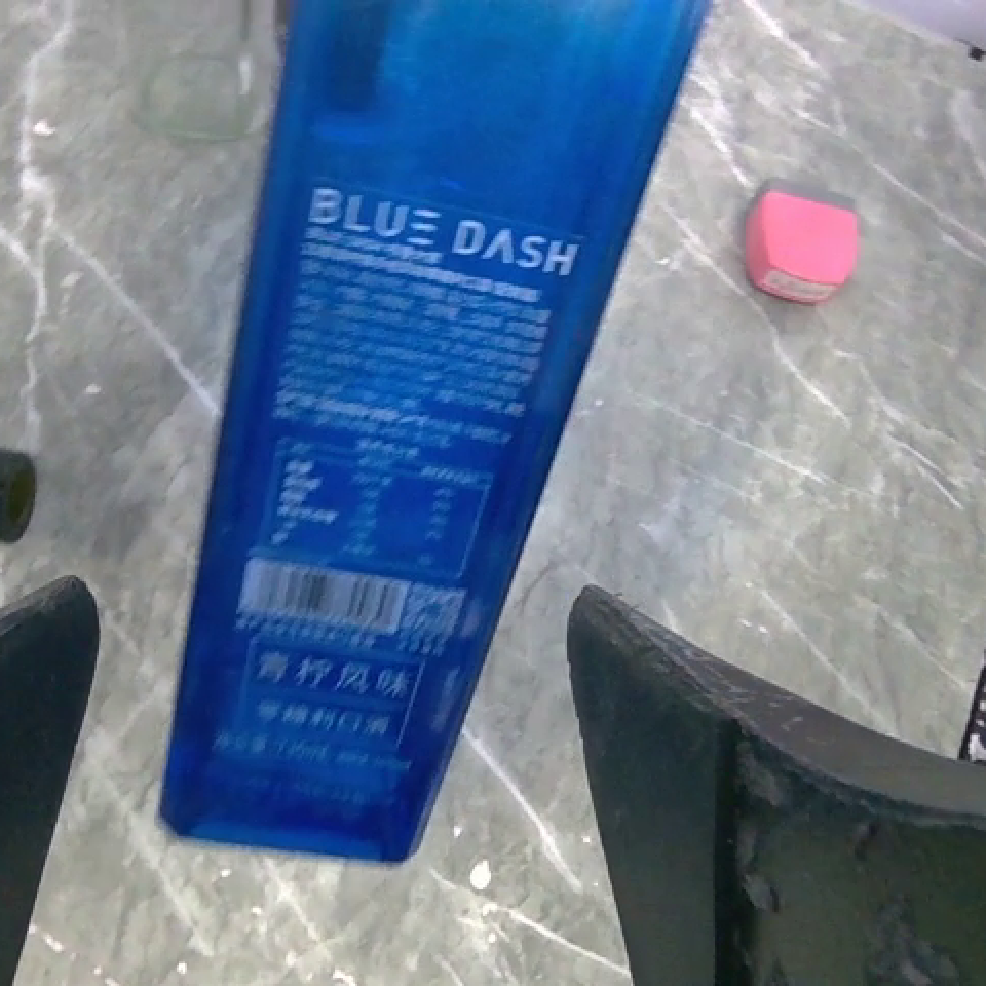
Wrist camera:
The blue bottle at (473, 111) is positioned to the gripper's right.
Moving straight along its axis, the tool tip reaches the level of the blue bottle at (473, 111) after 4.5 cm.
